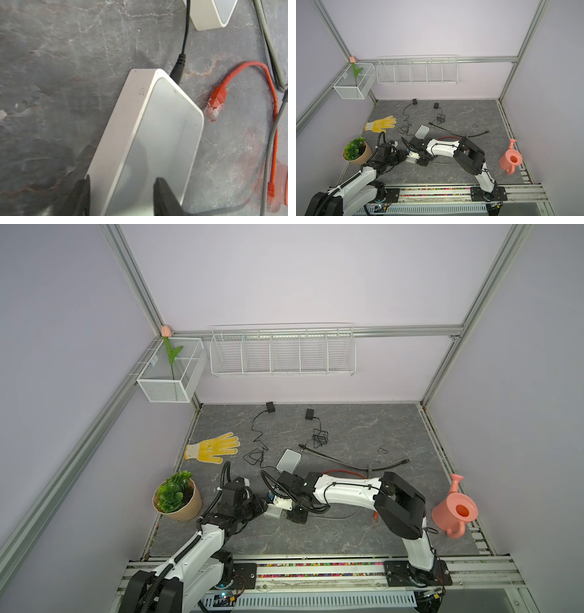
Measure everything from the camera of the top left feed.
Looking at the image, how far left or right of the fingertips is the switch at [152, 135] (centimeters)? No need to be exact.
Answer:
My estimate is 2 centimeters right.
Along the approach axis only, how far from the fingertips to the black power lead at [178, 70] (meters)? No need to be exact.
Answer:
Roughly 0.07 meters ahead of the tips.
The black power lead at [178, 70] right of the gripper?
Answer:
Yep
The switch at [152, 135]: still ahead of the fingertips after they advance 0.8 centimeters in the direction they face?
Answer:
Yep
